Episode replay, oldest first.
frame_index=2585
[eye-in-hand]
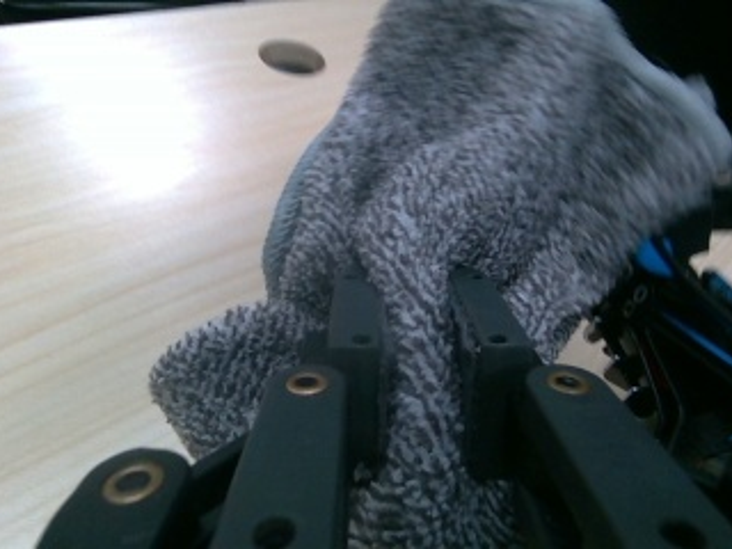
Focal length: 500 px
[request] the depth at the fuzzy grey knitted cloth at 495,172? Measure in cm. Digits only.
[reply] 9.8
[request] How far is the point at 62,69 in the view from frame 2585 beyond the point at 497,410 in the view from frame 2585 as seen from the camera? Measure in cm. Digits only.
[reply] 21.7
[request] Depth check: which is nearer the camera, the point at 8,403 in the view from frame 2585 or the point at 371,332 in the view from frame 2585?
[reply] point at 371,332 in the view from frame 2585
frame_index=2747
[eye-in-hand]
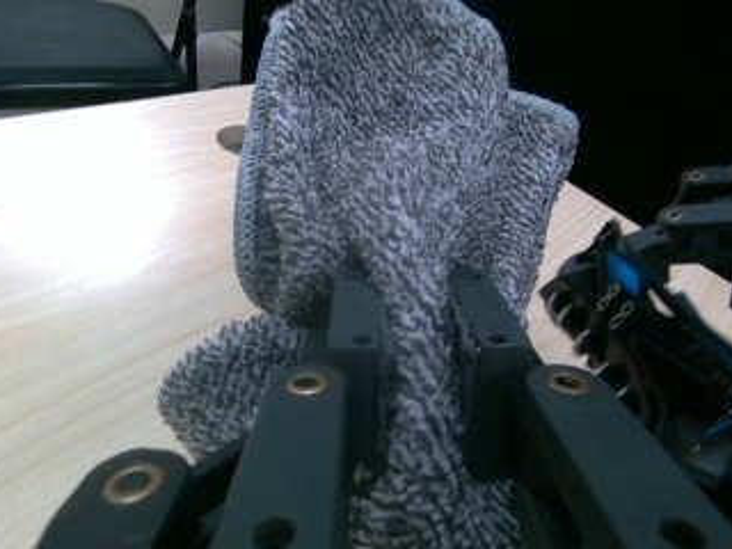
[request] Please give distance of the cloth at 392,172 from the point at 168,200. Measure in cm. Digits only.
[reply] 25.6
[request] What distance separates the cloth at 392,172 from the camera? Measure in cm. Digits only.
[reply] 10.0
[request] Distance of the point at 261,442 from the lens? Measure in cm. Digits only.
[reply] 6.0
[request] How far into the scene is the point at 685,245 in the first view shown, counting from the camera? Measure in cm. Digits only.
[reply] 14.5
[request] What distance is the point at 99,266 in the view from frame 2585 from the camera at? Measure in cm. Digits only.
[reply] 21.6
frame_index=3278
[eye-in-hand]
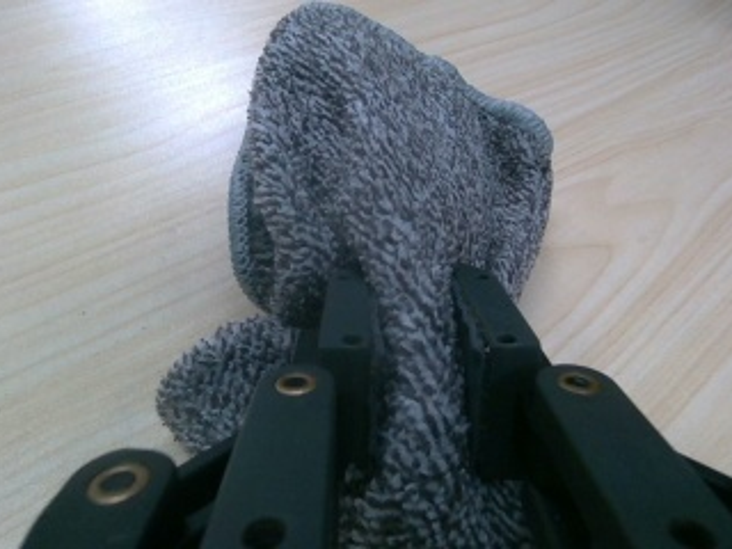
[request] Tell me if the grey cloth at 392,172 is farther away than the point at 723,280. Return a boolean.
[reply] false
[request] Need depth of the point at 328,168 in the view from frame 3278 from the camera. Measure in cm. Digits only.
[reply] 9.9
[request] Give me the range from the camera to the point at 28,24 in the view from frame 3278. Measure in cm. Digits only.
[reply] 21.3
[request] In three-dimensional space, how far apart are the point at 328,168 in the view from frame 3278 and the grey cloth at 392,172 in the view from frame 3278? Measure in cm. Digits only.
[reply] 1.3
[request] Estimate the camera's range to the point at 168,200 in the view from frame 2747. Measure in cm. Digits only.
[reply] 31.7
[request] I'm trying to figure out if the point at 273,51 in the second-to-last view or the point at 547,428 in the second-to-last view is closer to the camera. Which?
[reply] point at 547,428 in the second-to-last view
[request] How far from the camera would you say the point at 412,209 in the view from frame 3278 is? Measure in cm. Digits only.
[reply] 9.5
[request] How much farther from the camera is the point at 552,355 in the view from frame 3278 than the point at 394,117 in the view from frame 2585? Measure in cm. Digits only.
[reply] 3.2
